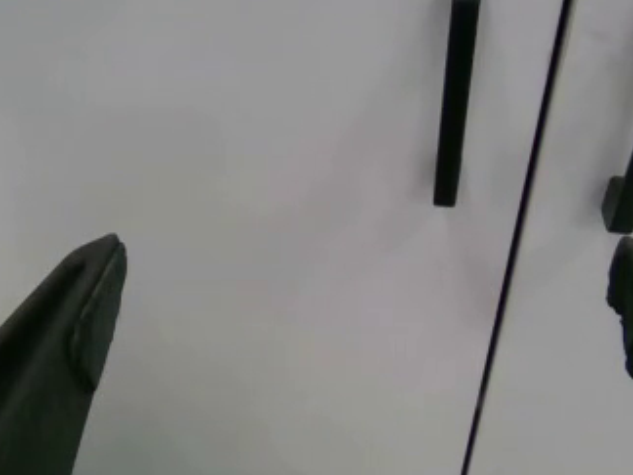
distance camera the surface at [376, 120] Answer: 0.306m from the camera.
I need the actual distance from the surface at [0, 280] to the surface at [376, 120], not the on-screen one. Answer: Around 0.287m, point to point.
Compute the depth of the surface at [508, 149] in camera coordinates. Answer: Somewhere near 0.302m.
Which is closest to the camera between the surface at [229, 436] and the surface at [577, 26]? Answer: The surface at [577, 26] sits closer.
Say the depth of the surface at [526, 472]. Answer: The camera is 0.446m from the surface at [526, 472].
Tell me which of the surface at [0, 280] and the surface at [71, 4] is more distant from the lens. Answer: The surface at [0, 280] is further away.
